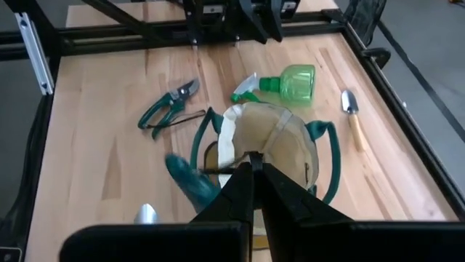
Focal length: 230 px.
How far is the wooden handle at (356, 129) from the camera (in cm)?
51.4
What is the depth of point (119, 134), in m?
0.458
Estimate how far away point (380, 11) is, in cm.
168.1
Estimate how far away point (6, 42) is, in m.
0.525
